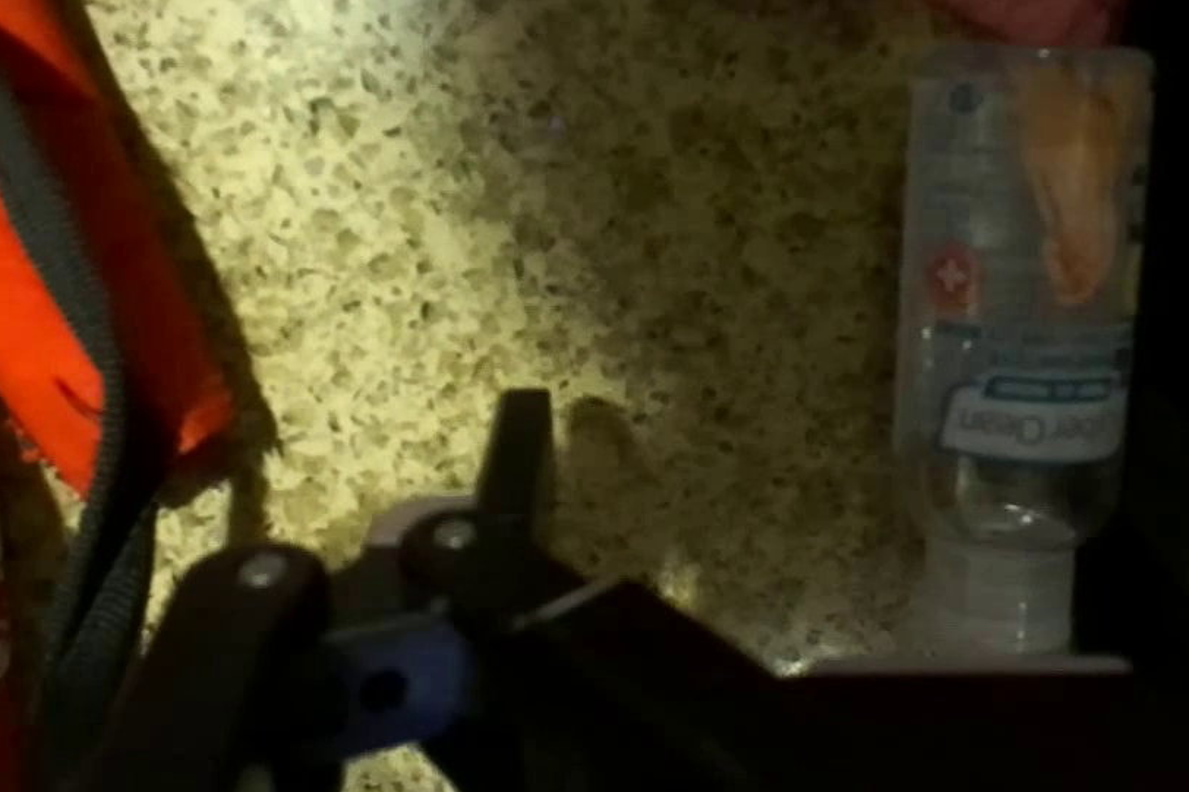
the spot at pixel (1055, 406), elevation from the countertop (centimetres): 3.6
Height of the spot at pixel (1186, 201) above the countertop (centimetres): 2.8
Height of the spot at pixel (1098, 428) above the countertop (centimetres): 3.4
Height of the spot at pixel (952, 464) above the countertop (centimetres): 3.0
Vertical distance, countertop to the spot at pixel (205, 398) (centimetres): 1.7
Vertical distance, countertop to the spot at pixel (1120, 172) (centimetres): 3.5
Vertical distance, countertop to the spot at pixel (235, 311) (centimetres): 0.0
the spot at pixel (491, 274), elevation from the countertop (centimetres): 0.0
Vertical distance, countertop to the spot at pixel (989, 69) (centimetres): 3.1
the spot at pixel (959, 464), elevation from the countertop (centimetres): 3.0
